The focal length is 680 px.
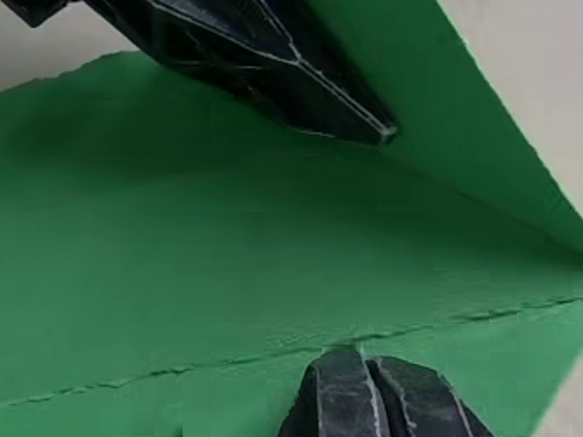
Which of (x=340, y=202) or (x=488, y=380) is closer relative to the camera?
(x=488, y=380)

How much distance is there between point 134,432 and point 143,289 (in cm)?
2.9

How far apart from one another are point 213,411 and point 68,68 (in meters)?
0.097

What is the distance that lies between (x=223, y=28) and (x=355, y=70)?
21 mm

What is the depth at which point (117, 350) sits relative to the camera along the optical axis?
0.116m

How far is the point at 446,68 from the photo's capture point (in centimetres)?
10.4

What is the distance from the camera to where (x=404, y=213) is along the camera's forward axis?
0.396 feet

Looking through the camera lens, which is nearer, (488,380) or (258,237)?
(488,380)

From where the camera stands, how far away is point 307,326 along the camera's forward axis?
0.365 ft

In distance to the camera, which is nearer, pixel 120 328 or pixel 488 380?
pixel 488 380

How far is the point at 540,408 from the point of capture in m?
0.095

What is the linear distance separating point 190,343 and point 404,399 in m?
0.048

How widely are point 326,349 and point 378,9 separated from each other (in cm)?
5.1

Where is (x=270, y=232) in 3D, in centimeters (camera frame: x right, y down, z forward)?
(-0.4, 0.3, 12.4)

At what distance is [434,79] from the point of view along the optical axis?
0.106 m

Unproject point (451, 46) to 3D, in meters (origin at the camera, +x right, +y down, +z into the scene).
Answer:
(0.024, -0.025, 0.102)

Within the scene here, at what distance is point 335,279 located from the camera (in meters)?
0.115

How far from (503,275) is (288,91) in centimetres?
4.6

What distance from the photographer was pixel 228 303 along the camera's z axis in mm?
118

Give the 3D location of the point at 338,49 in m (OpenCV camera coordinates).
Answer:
(0.007, -0.026, 0.109)

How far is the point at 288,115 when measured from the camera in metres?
0.116
